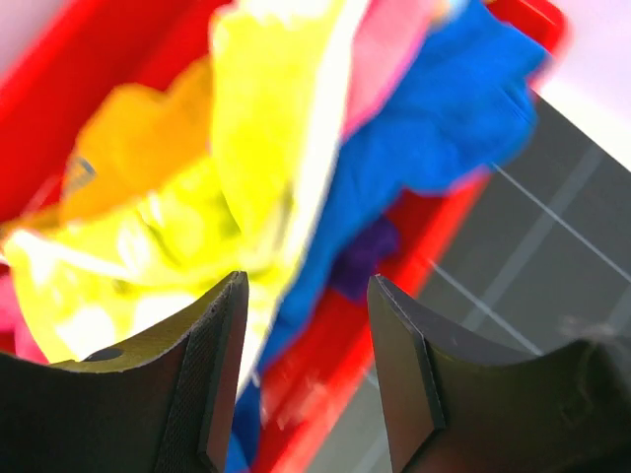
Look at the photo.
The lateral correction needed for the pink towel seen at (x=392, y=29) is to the right.
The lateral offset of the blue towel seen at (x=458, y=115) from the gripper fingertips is 9.7 cm to the right.
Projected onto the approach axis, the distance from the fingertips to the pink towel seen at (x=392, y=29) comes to 15.3 cm.
